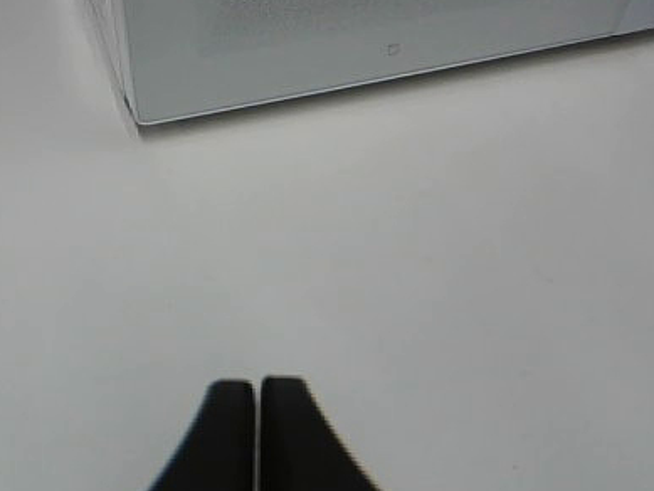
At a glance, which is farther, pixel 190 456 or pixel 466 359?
pixel 466 359

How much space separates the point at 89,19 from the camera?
1.938 feet

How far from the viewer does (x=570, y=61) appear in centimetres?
58.7

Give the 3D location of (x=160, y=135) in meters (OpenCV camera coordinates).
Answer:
(-0.104, -0.069, 0.512)

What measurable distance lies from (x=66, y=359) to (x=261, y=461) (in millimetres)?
328

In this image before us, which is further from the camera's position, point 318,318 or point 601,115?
point 601,115

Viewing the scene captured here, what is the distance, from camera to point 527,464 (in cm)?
38.2

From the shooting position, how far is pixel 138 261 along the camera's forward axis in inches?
17.50

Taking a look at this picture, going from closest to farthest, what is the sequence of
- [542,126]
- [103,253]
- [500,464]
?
[500,464] < [103,253] < [542,126]

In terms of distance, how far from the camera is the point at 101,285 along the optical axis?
432 mm

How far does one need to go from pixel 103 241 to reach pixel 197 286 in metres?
0.06

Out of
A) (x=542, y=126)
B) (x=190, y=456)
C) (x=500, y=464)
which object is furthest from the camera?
(x=542, y=126)

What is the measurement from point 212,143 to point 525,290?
0.20 metres

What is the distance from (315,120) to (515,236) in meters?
0.15

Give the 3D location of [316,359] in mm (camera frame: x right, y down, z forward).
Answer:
(-5, 56, 411)

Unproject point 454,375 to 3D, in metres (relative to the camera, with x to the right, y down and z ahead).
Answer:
(0.061, 0.063, 0.410)

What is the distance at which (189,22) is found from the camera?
0.46m

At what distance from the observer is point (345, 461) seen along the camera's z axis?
9.4cm

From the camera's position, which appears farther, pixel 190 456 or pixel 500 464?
pixel 500 464

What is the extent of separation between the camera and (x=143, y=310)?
0.42m

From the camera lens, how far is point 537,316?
0.44 m

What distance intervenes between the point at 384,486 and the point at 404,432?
0.03 metres

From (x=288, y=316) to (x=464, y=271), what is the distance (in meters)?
0.10
